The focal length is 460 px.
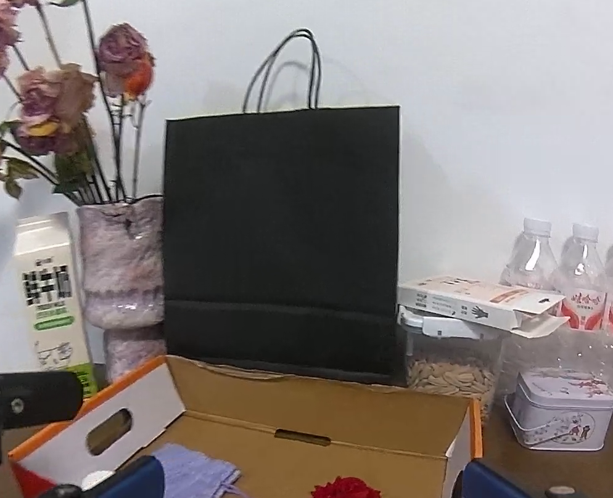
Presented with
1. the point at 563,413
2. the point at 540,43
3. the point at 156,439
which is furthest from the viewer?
the point at 540,43

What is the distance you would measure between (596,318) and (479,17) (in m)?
0.378

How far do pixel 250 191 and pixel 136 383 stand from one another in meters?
0.221

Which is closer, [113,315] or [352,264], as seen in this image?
[352,264]

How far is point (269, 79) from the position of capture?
0.546 metres

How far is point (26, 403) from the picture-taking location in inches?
4.88

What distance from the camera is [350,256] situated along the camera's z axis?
433mm

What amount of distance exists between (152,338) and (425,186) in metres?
0.368

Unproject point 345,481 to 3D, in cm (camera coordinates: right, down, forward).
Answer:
(2.9, 17.2, 31.0)

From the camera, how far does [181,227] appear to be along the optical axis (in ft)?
1.569

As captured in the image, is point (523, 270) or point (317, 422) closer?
point (317, 422)

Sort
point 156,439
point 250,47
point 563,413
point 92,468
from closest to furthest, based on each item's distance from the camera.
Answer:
point 92,468, point 563,413, point 156,439, point 250,47

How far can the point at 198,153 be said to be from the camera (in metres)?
0.465

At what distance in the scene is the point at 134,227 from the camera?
0.485 metres

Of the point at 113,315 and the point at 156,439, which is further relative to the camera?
the point at 113,315

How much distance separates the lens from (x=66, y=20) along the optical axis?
59.3 cm

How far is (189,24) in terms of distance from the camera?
1.827 feet

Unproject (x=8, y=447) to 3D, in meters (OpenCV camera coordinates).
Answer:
(-0.331, 0.197, 0.390)

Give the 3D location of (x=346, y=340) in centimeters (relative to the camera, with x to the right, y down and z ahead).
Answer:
(3.9, 9.0, 44.5)

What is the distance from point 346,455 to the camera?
395 millimetres

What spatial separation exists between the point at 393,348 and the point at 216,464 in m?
0.201

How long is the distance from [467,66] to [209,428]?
50.2 centimetres

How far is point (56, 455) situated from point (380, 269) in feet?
1.087
